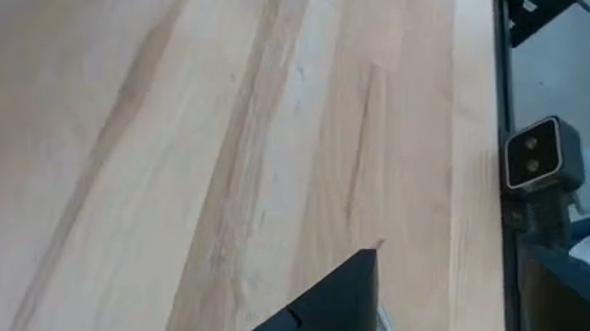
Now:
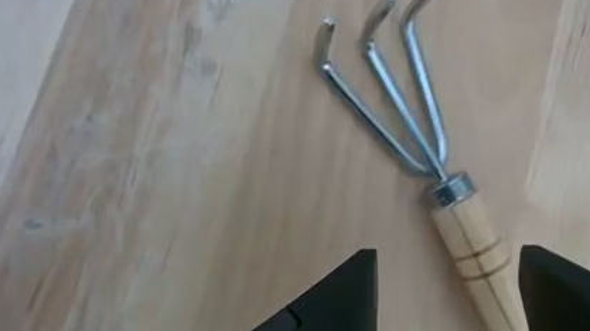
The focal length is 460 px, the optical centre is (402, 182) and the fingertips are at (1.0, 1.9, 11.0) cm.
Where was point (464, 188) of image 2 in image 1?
out of view
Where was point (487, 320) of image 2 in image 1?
out of view
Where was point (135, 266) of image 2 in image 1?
out of view
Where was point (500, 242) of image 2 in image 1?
out of view
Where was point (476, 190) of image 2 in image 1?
out of view
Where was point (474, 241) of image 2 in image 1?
out of view
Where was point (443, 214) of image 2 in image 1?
out of view
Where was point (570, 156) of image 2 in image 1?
[474, 328]
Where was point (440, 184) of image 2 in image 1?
out of view
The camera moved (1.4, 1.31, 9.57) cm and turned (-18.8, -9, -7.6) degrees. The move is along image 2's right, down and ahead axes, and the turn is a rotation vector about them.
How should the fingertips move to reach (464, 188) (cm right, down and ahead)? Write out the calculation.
Match in image 1: out of view, so can't triangulate
Depth ≈ 13.9 cm
Right of the camera = (x - centre x) * depth / focal length = (464 - 402) * 13.9 / 460 = 1.9 cm
Down from the camera = (y - centre y) * depth / focal length = (188 - 182) * 13.9 / 460 = 0.2 cm
From the fingertips = (right, down, depth) - fingertips = (1.9, 0.2, 13.9) - (1.0, 1.9, 11.0) = (0.9, -1.7, 2.9) cm
If I closed now, would that point be between the fingertips? no
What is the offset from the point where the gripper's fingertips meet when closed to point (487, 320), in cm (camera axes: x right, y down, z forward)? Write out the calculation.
Match in image 1: out of view, so can't triangulate
Depth ≈ 14.6 cm
Right of the camera = (x - centre x) * depth / focal length = (487 - 402) * 14.6 / 460 = 2.7 cm
Down from the camera = (y - centre y) * depth / focal length = (320 - 182) * 14.6 / 460 = 4.4 cm
From the fingertips = (right, down, depth) - fingertips = (2.7, 4.4, 14.6) - (1.0, 1.9, 11.0) = (1.7, 2.5, 3.6) cm
If I closed now, would that point be between the fingertips? no
